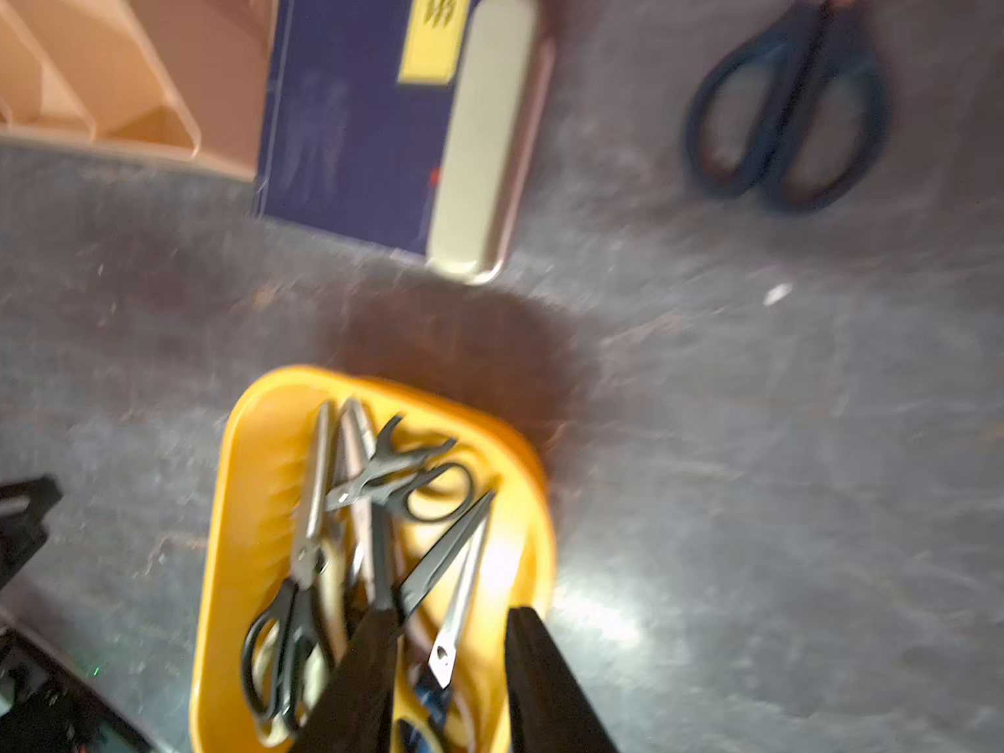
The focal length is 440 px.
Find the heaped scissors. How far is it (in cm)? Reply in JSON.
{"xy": [292, 612], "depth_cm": 25.8}
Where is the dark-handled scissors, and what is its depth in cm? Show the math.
Pixel: (815, 47)
Opposite edges: (741, 46), (851, 187)
Apparent size = sqrt((851 - 741)^2 + (187 - 46)^2) = 179 px
True size: about 6.7 cm
Depth = focal length * true size / apparent size = 440 * 6.7 / 179 = 16.5 cm
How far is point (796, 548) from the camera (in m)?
0.19
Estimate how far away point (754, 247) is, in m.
0.19
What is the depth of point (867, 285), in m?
0.17
